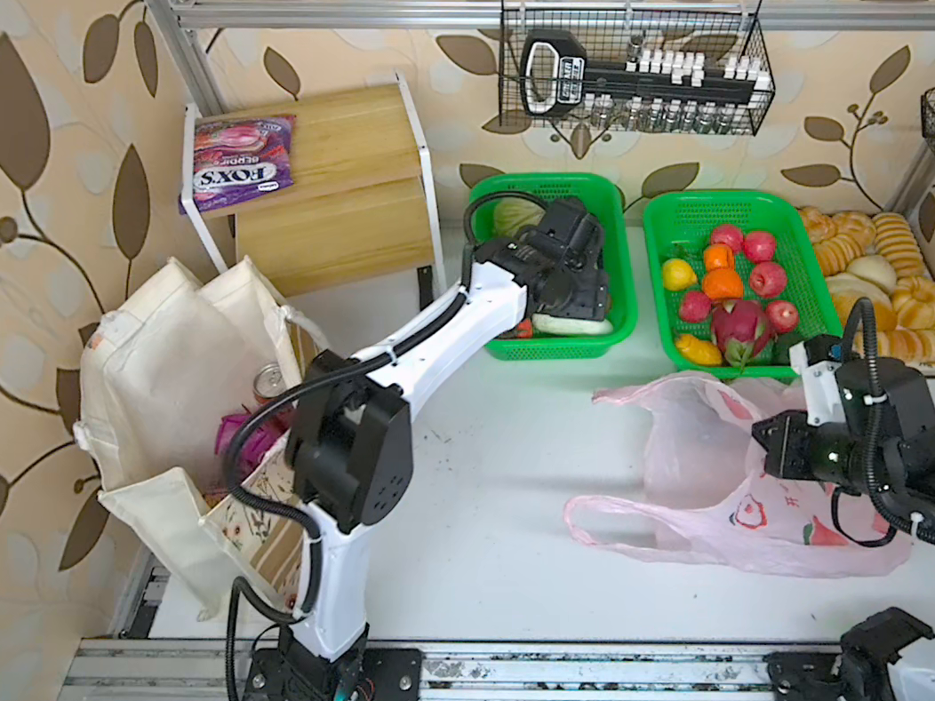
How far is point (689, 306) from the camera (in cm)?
104.6
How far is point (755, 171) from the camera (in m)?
1.172
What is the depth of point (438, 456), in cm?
94.5
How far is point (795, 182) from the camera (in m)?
1.190
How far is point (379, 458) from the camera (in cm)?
50.1
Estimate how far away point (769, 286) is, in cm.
107.0
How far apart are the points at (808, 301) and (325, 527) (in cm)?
79.0
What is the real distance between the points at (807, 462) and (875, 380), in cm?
14.6
